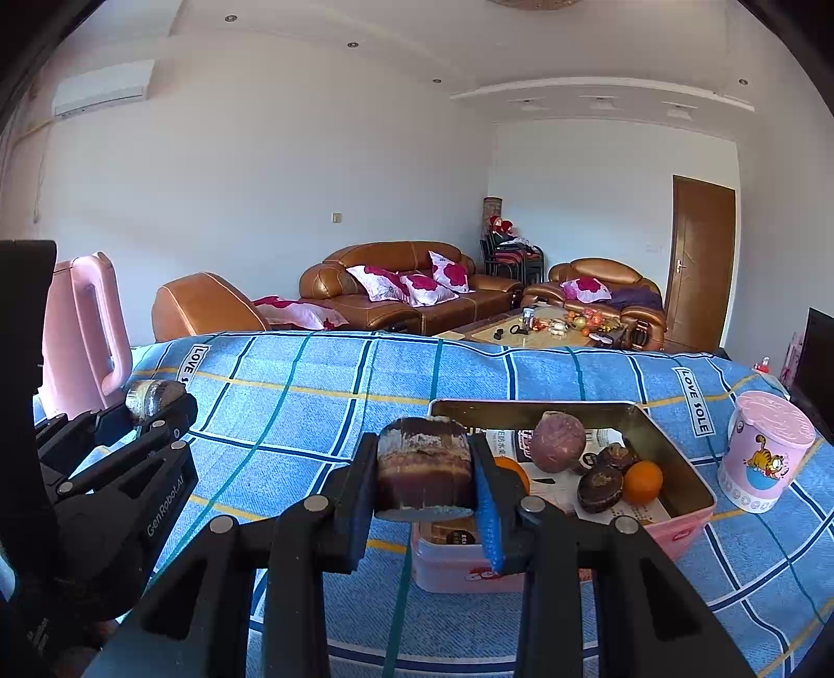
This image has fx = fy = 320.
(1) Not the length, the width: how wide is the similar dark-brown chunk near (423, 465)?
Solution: Around 3.0 centimeters across.
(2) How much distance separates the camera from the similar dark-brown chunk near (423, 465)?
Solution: 9.2 centimeters from the camera.
